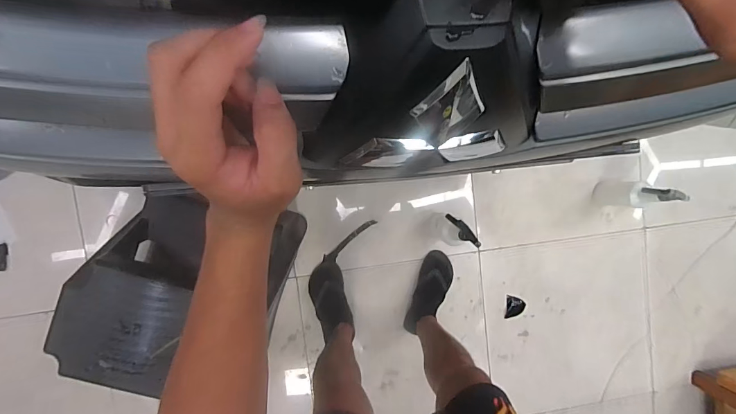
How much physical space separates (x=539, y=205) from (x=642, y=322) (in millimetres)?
586

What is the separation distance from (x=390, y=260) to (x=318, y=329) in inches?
12.42

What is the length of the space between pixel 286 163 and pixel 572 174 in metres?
1.32

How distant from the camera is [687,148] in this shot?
1409mm

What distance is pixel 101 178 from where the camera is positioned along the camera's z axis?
492mm

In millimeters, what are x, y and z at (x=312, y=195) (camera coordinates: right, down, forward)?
(-173, -36, 1216)

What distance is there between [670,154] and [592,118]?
140.6 cm

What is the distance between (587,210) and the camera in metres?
1.33

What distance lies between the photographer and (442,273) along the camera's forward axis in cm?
125.6

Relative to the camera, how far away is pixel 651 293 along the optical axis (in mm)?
1383

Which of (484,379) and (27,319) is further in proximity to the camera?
(27,319)

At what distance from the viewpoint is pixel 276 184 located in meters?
0.23

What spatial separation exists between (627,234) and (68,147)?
1.54 metres

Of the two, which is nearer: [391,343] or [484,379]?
[484,379]

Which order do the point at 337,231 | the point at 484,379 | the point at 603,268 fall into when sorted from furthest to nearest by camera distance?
the point at 603,268, the point at 337,231, the point at 484,379

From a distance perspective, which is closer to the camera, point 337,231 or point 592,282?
point 337,231

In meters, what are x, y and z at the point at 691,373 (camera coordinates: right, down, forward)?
(1.176, 0.606, 1.413)

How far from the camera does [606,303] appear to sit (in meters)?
1.38

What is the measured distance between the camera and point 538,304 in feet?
4.37

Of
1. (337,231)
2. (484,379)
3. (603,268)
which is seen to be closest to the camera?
(484,379)

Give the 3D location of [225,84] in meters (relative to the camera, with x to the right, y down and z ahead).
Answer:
(-0.070, -0.060, 0.190)

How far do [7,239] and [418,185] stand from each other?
1.23 metres

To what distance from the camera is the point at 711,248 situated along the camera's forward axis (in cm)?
135.9
